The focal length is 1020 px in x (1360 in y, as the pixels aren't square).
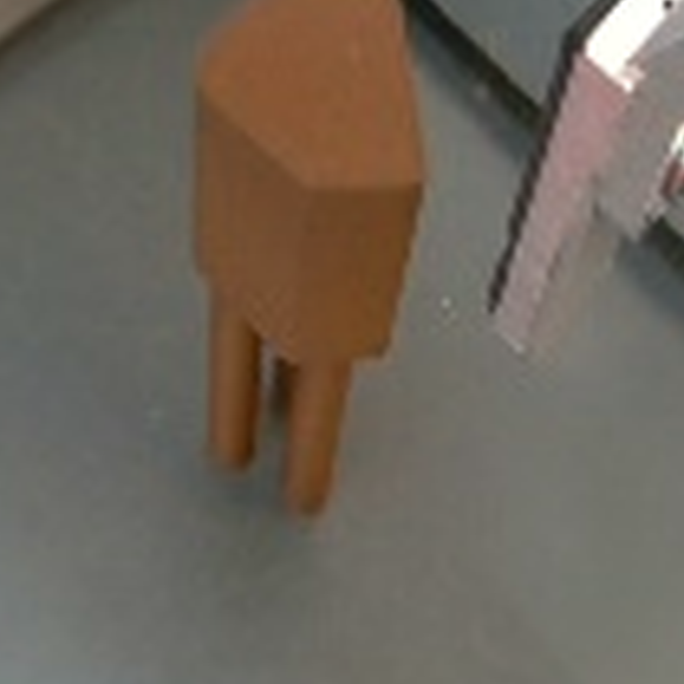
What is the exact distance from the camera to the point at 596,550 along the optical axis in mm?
257

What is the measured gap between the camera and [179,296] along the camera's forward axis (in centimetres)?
27.0

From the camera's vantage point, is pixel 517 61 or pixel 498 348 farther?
pixel 517 61

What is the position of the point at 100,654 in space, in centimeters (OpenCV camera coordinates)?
(-5.4, 5.2, 22.8)

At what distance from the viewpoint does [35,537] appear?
9.33 inches

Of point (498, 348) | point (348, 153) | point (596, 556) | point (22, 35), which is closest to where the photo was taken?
point (348, 153)

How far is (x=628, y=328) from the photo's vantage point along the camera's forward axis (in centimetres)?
28.6

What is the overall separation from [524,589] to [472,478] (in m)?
0.023

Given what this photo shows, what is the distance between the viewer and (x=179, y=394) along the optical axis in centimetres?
25.8

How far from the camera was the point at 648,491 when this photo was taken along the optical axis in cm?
26.5

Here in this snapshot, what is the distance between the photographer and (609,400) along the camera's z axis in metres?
0.275

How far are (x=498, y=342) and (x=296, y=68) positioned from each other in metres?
0.121

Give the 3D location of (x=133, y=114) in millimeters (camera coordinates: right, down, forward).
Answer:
(-61, -50, 294)

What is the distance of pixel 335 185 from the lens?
0.163 meters

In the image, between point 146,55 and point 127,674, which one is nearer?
point 127,674

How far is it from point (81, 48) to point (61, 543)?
122mm

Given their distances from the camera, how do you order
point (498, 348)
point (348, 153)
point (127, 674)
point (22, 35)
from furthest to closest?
1. point (22, 35)
2. point (498, 348)
3. point (127, 674)
4. point (348, 153)

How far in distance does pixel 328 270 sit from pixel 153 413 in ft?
0.310

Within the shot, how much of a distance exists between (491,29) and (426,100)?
0.081 ft

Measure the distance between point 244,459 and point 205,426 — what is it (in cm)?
1.3

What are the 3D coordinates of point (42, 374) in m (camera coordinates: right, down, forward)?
(-0.076, 0.006, 0.255)

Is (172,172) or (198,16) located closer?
(172,172)

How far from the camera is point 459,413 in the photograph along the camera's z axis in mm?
267
